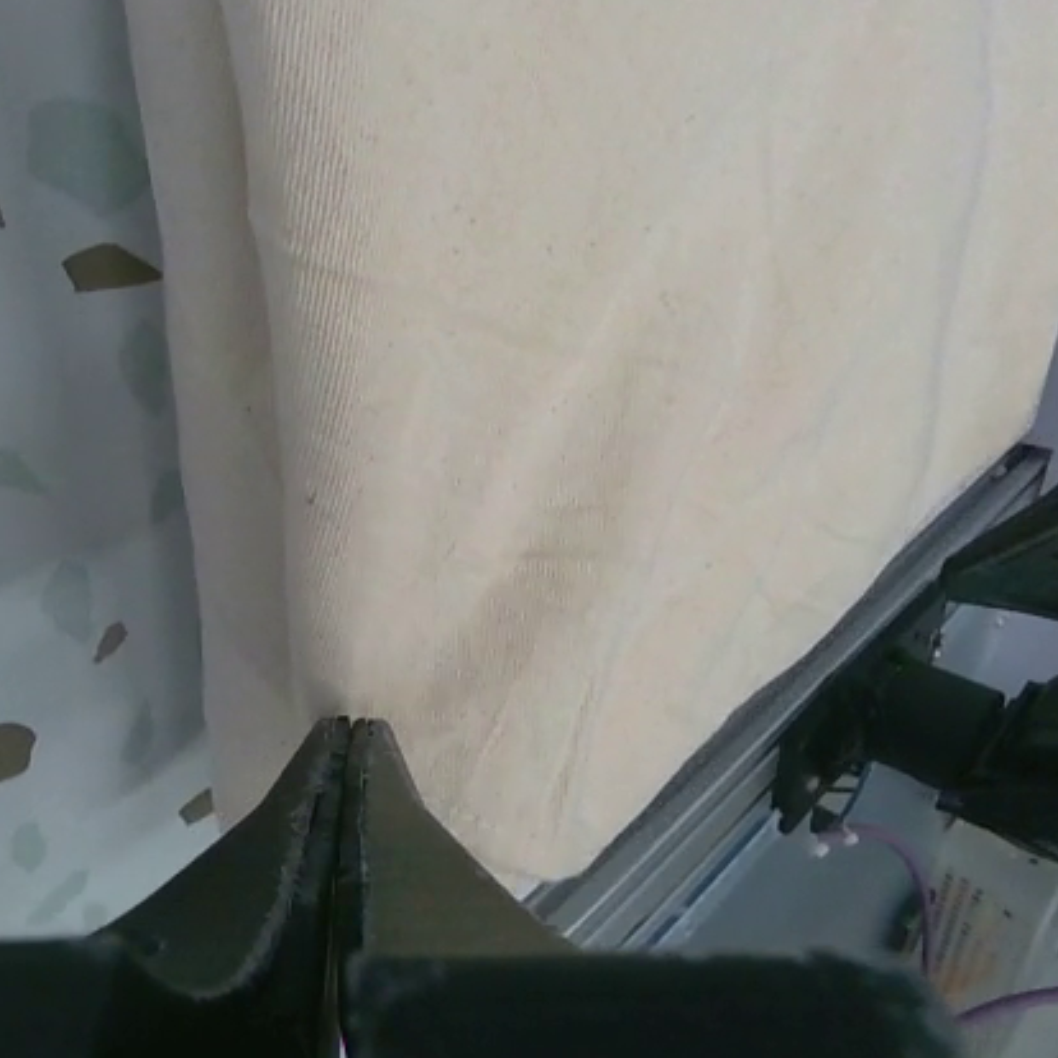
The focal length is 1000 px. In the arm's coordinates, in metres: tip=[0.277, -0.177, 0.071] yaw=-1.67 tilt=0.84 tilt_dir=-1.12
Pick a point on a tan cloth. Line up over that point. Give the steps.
Tan cloth: at (617, 277)
Spot straight below the gripper: (243, 660)
Error right in the image ≈ 0.075 m
Error up in the image ≈ 0.057 m
Image right, in the arm's axes = (cos(yaw), sin(yaw)) = (cos(-1.67), sin(-1.67)) = (-0.099, -0.995)
Image up, in the arm's axes = (-sin(yaw), cos(yaw)) = (0.995, -0.099)
Move = error right × image right + error up × image up = 0.075 × (-0.099, -0.995) + 0.057 × (0.995, -0.099) = (0.049, -0.080) m
New position = tip + move = (0.277, -0.177) + (0.049, -0.080) = (0.326, -0.257) m
Distance to move = √(0.049² + (-0.080)²) = 0.094 m
Lined up before moving (within 0.02 m)? 0.094 ≥ 0.02, so no
